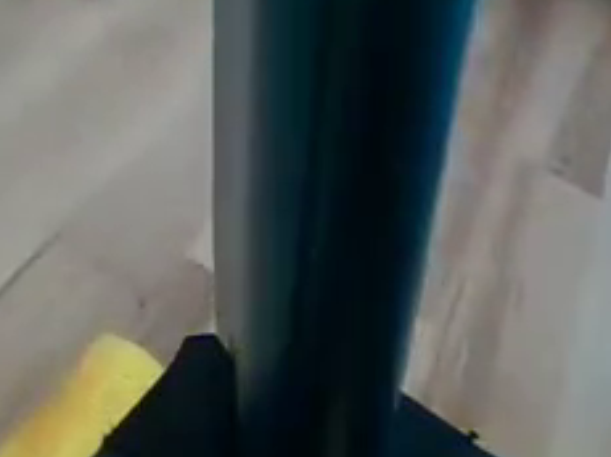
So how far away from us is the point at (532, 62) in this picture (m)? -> 0.472
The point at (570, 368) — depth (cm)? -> 31.6
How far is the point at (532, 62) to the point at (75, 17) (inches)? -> 9.6
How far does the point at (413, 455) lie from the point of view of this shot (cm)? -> 7.4
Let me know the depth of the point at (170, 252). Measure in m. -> 0.285
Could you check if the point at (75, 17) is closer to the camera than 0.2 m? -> no
